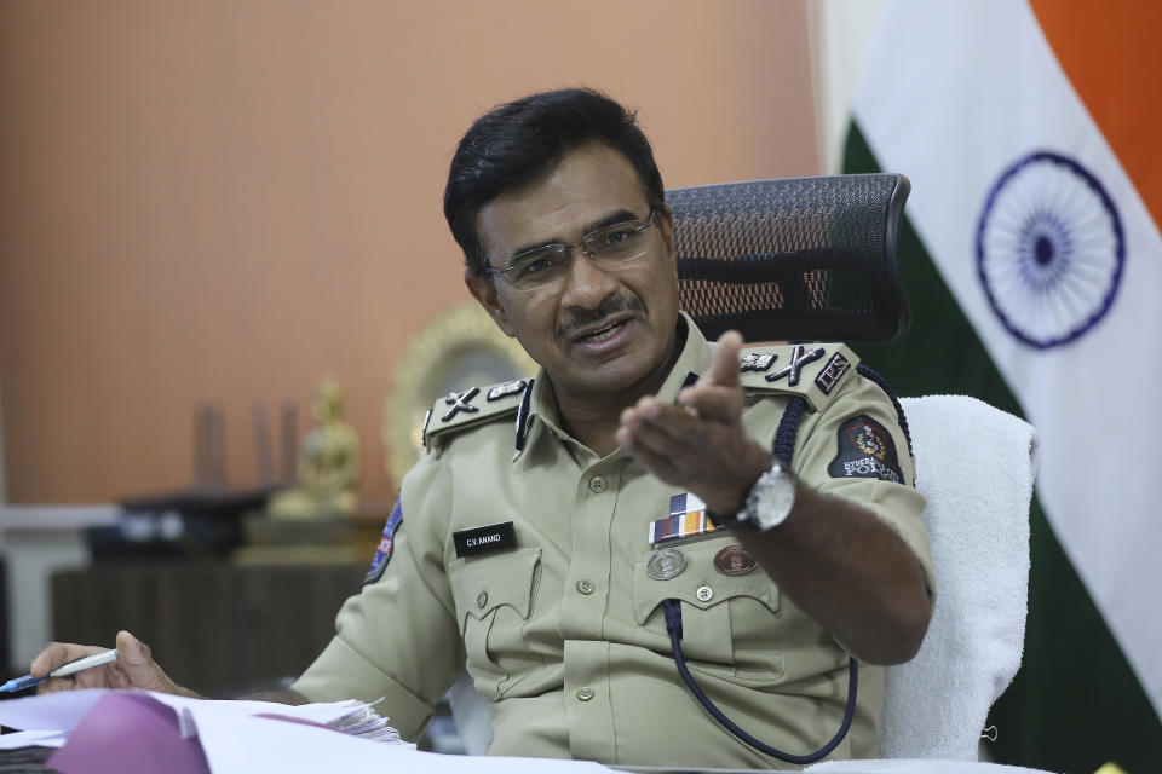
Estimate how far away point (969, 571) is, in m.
3.915
